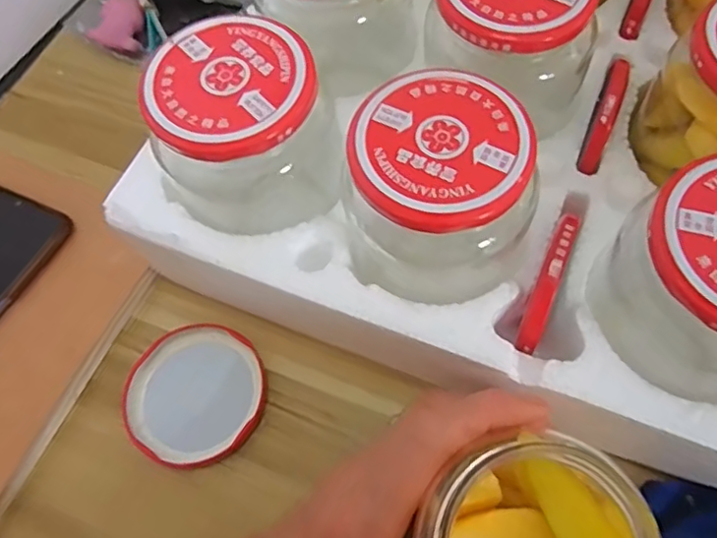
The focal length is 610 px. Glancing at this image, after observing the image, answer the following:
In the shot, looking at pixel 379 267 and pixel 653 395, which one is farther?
pixel 379 267

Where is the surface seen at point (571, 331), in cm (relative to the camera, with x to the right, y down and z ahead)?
(9.1, 2.7, 25.3)

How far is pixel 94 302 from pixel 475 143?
24.0cm

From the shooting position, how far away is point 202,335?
341mm

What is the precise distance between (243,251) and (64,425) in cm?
14.5

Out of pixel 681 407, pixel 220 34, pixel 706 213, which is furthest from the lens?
pixel 220 34

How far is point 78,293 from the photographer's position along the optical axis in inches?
14.12

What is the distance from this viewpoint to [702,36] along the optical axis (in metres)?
0.23

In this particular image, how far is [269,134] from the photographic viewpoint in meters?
0.24

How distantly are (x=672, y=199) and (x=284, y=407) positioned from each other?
21.8 centimetres

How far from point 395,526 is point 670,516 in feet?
0.47

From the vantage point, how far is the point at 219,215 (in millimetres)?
284

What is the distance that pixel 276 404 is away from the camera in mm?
332

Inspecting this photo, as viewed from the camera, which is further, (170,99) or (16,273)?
(16,273)

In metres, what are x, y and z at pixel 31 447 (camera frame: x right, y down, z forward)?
(-0.163, 0.088, 0.325)

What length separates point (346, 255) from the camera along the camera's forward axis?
276mm

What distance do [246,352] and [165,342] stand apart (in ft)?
0.14

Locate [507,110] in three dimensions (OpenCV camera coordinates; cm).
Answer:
(5.8, -6.1, 22.8)

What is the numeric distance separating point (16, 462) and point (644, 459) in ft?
1.01

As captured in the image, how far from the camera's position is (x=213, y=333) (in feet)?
1.12

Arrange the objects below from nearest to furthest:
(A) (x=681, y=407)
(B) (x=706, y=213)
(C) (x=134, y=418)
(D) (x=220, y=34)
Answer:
1. (B) (x=706, y=213)
2. (A) (x=681, y=407)
3. (D) (x=220, y=34)
4. (C) (x=134, y=418)

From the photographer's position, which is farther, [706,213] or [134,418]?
[134,418]

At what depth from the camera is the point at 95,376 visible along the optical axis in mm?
346
